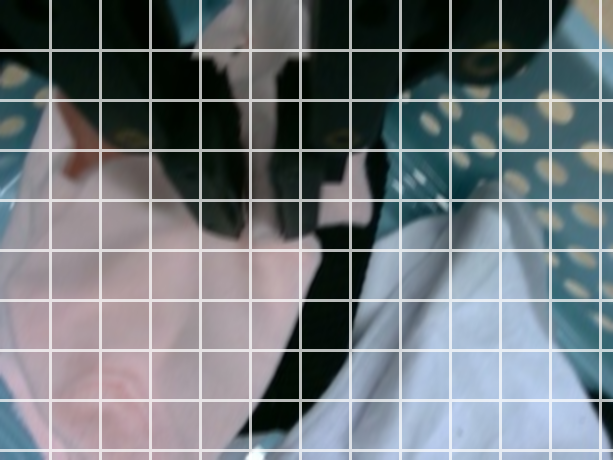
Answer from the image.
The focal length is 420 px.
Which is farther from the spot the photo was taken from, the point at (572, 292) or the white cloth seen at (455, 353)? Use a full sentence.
Depth comparison of the point at (572, 292) and the white cloth seen at (455, 353): the farther is the point at (572, 292).
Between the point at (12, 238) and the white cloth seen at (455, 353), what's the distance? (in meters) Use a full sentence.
The white cloth seen at (455, 353) lies at a distance from the point at (12, 238) of about 0.129m.
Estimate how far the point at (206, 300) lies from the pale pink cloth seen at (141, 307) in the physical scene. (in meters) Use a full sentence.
The segment joining the pale pink cloth seen at (141, 307) and the point at (206, 300) has a length of 0.017m.
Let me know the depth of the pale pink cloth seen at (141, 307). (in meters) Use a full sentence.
From the look of it, the pale pink cloth seen at (141, 307) is 0.108m from the camera.
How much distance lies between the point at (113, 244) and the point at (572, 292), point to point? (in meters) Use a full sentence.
The point at (113, 244) and the point at (572, 292) are 0.148m apart.
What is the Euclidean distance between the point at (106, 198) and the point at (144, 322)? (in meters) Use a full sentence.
The distance from the point at (106, 198) to the point at (144, 322) is 0.033m.
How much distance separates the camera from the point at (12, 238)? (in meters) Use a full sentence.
The depth of the point at (12, 238) is 0.111m.
